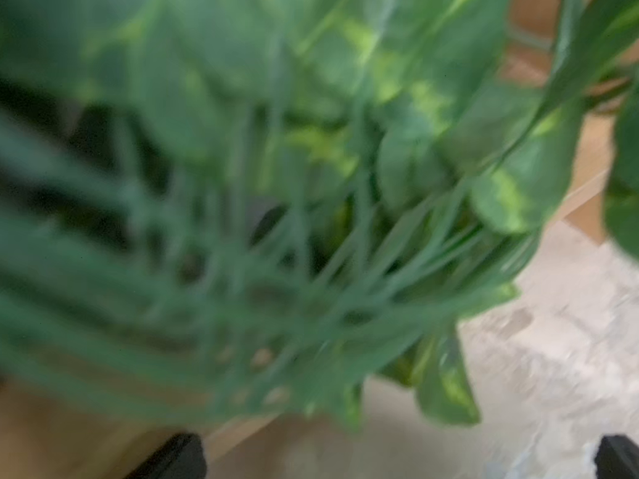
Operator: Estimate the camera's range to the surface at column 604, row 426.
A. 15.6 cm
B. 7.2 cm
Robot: A.
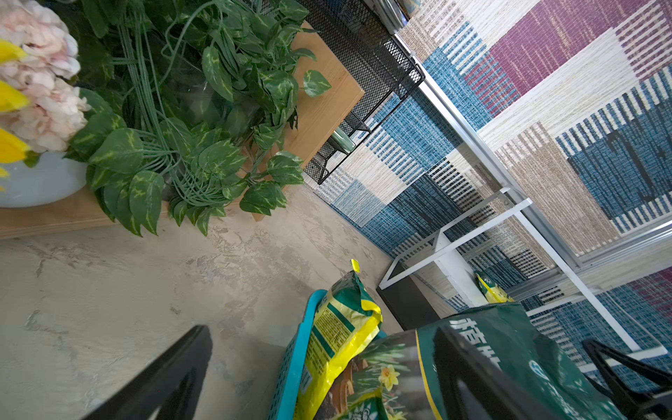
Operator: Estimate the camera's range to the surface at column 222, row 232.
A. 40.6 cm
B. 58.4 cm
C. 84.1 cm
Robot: A.
